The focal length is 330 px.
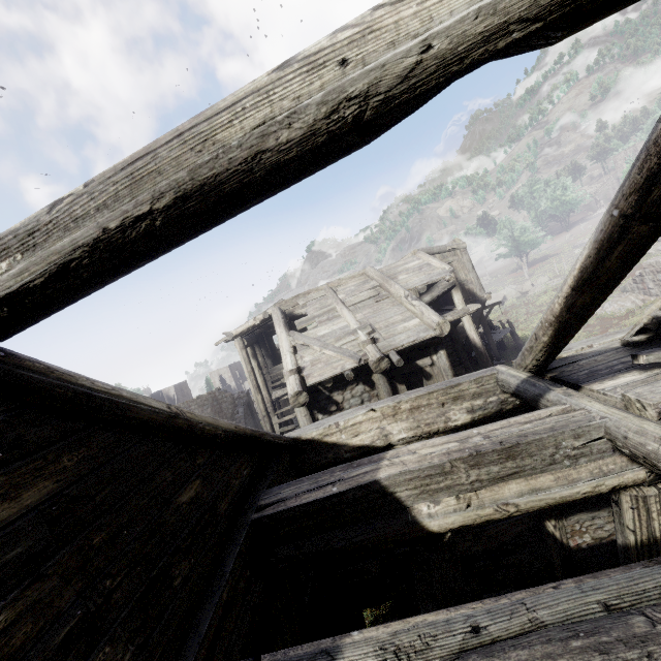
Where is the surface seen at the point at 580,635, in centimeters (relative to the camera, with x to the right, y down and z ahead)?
(124, 152, 164)

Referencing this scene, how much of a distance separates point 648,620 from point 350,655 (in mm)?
1551

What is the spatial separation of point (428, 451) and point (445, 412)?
2.30 m

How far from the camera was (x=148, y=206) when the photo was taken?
1501 millimetres

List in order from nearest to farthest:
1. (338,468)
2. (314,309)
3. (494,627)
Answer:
(494,627), (338,468), (314,309)

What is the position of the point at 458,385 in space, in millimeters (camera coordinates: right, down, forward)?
(2298, 995, 5953)

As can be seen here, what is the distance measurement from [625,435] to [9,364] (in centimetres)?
500

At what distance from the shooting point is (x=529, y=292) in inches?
1683

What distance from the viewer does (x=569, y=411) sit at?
3.81m

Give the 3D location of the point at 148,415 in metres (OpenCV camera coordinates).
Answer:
(-1.65, 0.77, 3.00)

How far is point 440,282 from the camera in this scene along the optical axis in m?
13.2

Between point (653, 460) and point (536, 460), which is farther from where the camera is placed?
point (536, 460)

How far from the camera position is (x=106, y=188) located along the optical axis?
4.91 ft

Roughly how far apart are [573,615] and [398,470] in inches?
77.3

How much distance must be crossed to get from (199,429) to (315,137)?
10.6ft

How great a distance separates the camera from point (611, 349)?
5379 mm

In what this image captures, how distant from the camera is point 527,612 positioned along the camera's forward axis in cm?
184

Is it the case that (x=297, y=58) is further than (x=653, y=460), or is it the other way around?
(x=653, y=460)

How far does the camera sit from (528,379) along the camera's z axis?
4945mm

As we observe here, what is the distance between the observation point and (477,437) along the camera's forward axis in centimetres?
389

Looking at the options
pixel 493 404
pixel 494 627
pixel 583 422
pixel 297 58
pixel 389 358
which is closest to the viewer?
pixel 297 58

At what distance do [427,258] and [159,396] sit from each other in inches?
2556
